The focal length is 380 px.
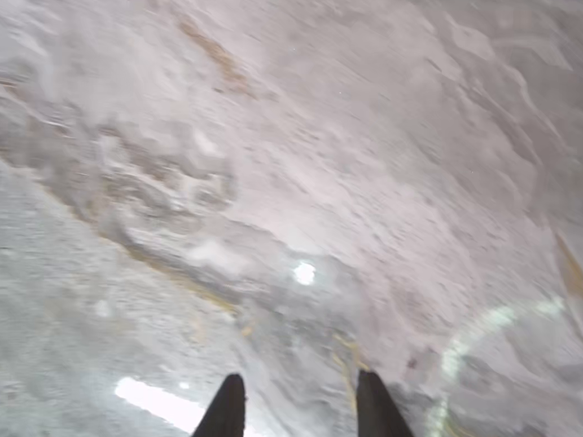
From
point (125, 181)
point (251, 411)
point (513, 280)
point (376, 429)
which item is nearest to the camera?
point (376, 429)

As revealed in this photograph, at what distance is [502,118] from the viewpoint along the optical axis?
0.193 meters

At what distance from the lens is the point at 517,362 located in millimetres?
192

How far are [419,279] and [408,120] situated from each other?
0.080m

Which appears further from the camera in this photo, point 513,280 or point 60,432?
point 60,432

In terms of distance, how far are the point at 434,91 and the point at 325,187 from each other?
77mm

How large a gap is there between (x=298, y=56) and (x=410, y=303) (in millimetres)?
144

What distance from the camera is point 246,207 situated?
22.4 cm

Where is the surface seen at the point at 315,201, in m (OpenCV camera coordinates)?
(0.014, -0.010, 0.215)

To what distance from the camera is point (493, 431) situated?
19.5cm

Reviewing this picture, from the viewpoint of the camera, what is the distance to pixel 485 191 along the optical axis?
0.640ft

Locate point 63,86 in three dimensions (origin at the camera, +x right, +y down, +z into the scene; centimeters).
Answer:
(-15.6, -8.5, 25.6)

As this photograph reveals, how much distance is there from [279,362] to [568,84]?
0.205 metres

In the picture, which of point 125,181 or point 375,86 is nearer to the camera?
point 375,86

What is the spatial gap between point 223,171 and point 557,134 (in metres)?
0.181

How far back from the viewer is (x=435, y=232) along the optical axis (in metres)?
0.201

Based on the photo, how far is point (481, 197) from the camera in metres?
0.196

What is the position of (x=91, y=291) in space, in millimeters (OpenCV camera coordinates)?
(-126, 42, 248)

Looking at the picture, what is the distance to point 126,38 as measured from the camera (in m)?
0.245

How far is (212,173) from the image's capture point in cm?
23.0

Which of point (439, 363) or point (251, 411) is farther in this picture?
point (251, 411)

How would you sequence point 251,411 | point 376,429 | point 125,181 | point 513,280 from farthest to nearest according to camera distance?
point 125,181 → point 251,411 → point 513,280 → point 376,429

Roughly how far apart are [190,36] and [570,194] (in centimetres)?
23.1
